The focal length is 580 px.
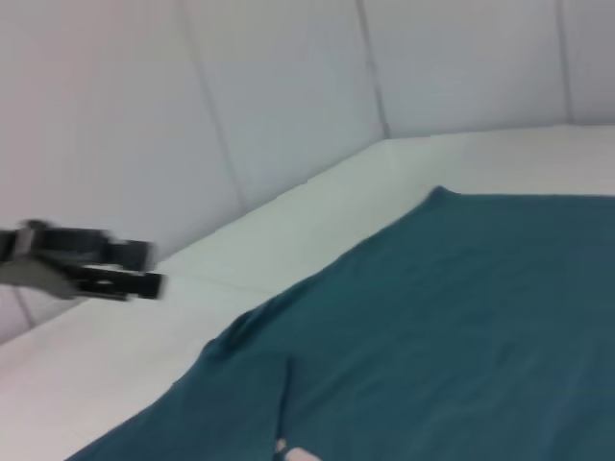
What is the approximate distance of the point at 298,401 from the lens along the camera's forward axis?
1.533 ft

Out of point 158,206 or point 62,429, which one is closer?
point 62,429

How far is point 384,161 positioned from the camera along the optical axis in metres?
1.096

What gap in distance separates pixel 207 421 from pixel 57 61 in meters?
0.564

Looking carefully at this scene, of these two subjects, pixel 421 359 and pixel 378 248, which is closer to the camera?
pixel 421 359

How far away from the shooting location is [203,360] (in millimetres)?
556

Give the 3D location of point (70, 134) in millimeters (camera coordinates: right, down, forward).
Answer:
(-339, -136, 821)

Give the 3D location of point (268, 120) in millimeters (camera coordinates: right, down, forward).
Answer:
(-80, -201, 1042)

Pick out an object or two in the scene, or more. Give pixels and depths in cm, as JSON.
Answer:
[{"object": "shirt", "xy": [462, 317], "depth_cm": 51.8}]

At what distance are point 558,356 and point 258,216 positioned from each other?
0.650 meters

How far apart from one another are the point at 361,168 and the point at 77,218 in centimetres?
51.2

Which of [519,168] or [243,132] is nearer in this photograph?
[519,168]

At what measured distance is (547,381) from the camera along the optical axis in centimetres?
40.6

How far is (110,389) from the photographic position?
1.905ft

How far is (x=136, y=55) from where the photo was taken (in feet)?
2.841

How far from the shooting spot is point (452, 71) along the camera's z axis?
1061 mm

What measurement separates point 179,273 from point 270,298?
22.9 centimetres

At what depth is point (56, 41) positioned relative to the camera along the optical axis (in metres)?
0.791
